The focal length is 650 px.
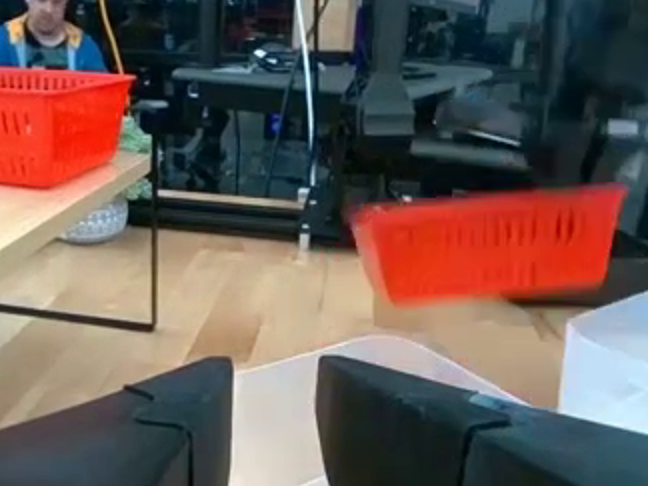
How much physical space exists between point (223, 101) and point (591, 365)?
935 millimetres

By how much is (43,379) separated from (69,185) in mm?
156

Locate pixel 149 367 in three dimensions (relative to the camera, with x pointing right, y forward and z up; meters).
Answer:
(-0.134, 0.476, -0.094)

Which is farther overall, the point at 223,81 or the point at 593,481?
the point at 223,81

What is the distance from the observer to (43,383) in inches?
17.01

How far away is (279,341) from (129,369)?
13.4 centimetres

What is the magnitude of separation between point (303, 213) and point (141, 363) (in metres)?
0.383

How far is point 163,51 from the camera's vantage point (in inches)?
117.27

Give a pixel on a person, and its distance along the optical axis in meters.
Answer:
(47, 21), 2.267 meters

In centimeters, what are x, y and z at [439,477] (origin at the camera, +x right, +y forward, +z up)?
(1.1, 6.7, -2.4)

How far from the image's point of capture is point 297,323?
589 millimetres

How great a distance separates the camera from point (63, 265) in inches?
25.68

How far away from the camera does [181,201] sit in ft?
2.880

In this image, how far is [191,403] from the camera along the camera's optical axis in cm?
7.6

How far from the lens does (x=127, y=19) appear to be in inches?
115.34

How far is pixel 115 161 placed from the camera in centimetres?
44.9

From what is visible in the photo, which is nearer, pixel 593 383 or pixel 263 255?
pixel 593 383

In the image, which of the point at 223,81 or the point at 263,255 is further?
the point at 223,81
